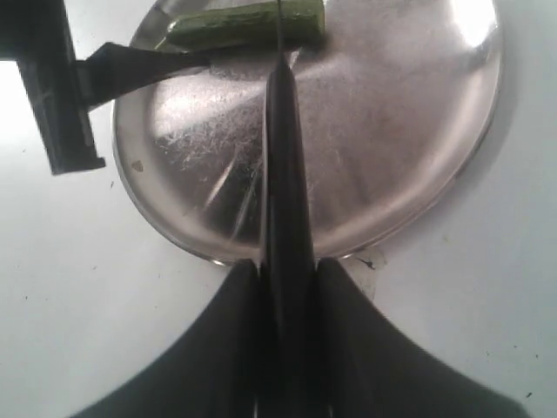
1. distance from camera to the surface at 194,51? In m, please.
approx. 0.320 m
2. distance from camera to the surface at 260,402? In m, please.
approx. 0.092 m
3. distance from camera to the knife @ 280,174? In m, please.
approx. 0.121 m
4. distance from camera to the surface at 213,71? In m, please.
approx. 0.315 m
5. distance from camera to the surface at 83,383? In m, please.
approx. 0.268 m
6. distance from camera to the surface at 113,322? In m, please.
approx. 0.276 m
